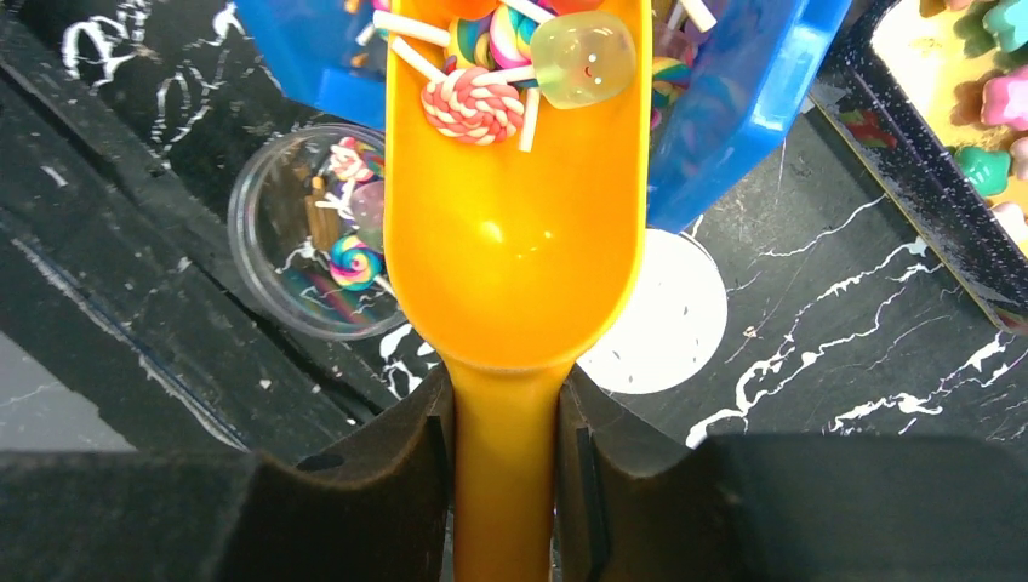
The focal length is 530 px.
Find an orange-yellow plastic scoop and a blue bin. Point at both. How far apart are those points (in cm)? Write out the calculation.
Orange-yellow plastic scoop: at (515, 223), depth ≈ 13.5 cm
Blue bin: at (765, 47), depth ≈ 12.6 cm
Gap in the image plane ≈ 7.3 cm
Depth gap = 13.5 − 12.6 = 0.9 cm
Distance = √(gap in the image plane² + depth gap²) = √(7.3² + 0.9²) = 7.4 cm
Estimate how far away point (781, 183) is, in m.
0.234
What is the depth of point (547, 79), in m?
0.118
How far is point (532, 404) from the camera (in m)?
0.111
